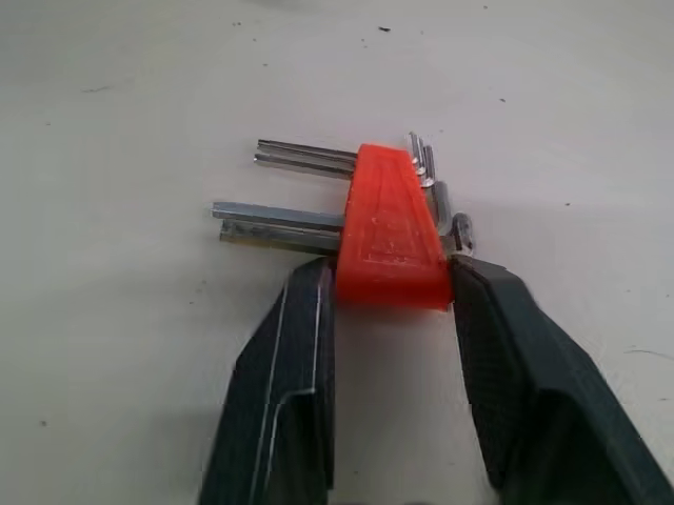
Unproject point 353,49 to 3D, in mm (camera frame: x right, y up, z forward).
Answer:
(8, 72, 147)

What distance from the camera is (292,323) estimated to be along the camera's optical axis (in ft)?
0.23

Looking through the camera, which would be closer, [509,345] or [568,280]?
[509,345]

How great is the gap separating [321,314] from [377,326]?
25 millimetres

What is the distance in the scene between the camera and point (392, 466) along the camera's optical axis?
0.07 m

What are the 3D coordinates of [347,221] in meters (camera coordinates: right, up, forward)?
(0.004, 0.008, 0.106)

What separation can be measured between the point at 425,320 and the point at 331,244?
2.9 centimetres

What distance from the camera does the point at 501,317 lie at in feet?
0.23

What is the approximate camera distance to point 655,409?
0.10 m

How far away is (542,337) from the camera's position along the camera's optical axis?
65mm

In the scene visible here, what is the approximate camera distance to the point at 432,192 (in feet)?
0.40

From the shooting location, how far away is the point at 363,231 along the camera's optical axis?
10.0cm

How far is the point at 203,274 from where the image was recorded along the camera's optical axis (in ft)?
0.33

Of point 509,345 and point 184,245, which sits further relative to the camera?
point 184,245

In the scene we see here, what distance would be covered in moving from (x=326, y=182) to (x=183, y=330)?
0.05 metres

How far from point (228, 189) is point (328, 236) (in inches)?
1.18

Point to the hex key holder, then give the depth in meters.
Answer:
[390, 225], 0.102 meters

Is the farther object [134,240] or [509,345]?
[134,240]
